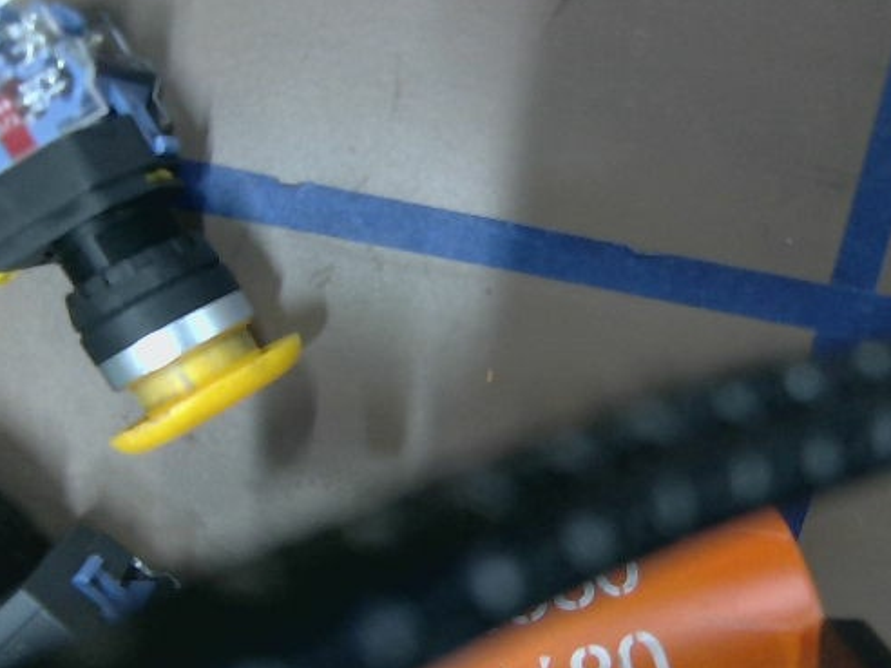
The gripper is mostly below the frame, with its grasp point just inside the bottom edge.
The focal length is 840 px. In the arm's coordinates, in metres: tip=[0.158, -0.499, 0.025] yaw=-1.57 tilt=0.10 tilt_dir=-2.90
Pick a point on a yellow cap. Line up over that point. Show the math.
Yellow cap: at (225, 370)
Where the gripper would land: (555, 642)
Offset right in the picture ≈ -0.058 m
Offset up in the picture ≈ 0.055 m
Picture right, in the arm's axes = (cos(yaw), sin(yaw)) = (cos(-1.57), sin(-1.57)) = (0.001, -1.000)
Picture up, in the arm's axes = (-sin(yaw), cos(yaw)) = (1.000, 0.001)
Move = offset right × picture right + offset up × picture up = -0.058 × (0.001, -1.000) + 0.055 × (1.000, 0.001) = (0.055, 0.058) m
Target = tip + move = (0.158, -0.499) + (0.055, 0.058) = (0.213, -0.441) m
Length of the move = √(0.055² + 0.058²) = 0.080 m
Lined up to begin with (within 0.02 m)? 0.080 ≥ 0.02, so no
